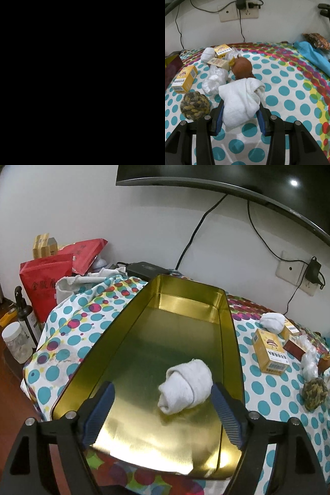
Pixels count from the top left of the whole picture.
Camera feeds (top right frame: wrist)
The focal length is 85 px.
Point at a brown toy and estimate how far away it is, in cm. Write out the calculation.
Location: (242, 67)
Opposite edges: (232, 71), (252, 66)
Size in the image = √((252 − 232)² + (71 − 66)²) = 21 px
Real size ≈ 3.9 cm
Depth = focal length × real size / size in the image = 85 × 3.9 / 21 = 15.8 cm
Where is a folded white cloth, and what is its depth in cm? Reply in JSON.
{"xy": [240, 100], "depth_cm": 9.4}
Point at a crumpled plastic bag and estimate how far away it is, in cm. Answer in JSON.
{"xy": [214, 81], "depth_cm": 16.3}
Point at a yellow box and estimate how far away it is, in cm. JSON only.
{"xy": [185, 79], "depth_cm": 18.7}
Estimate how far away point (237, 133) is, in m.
0.12
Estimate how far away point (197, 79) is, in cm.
22.7
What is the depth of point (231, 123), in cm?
8.9
